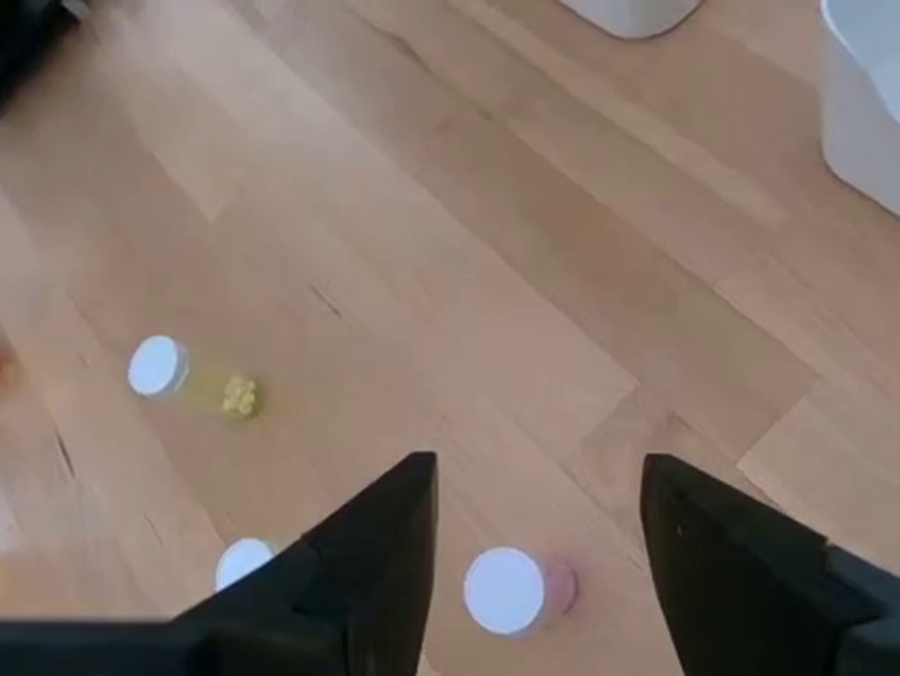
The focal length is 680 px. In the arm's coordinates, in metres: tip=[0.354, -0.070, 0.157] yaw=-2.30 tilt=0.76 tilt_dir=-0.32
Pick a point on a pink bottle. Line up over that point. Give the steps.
Pink bottle: at (506, 593)
Spot straight below the gripper: (655, 557)
Gap right in the picture ≈ -0.039 m
Gap up in the picture ≈ -0.013 m
Picture right, in the arm's axes = (cos(yaw), sin(yaw)) = (cos(-2.30), sin(-2.30)) = (-0.666, -0.746)
Picture up, in the arm's axes = (-sin(yaw), cos(yaw)) = (0.746, -0.666)
Move = gap right · picture right + gap up · picture up = -0.039 · (-0.666, -0.746) + (-0.013) · (0.746, -0.666) = (0.016, 0.038) m
Target = tip + move = (0.354, -0.070) + (0.016, 0.038) = (0.370, -0.032) m
Length of the move = √(0.016² + 0.038²) = 0.041 m
Lined up already (within 0.02 m)? 0.041 ≥ 0.02, so no
